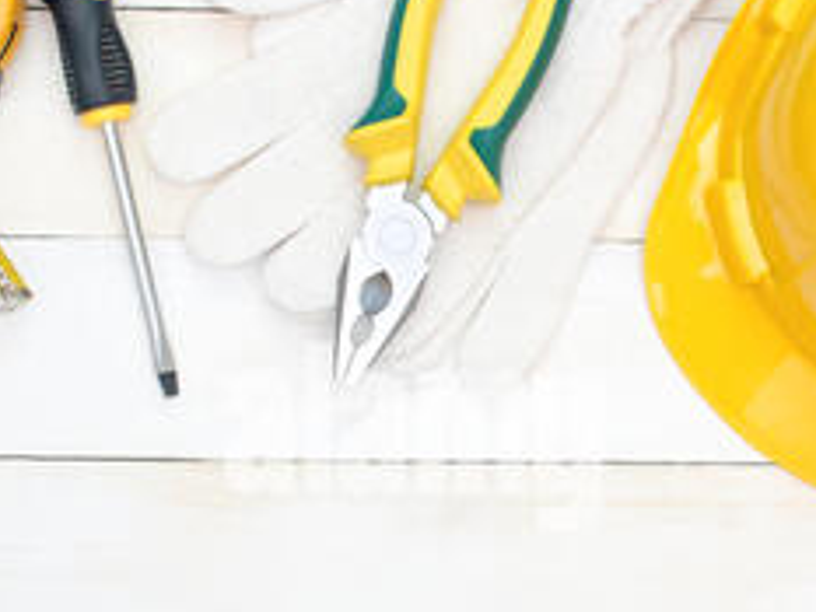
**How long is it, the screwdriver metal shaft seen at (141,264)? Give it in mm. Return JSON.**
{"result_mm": 96}

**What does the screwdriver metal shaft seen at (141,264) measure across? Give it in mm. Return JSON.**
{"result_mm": 5}

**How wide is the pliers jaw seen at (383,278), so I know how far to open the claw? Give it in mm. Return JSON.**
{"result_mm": 26}

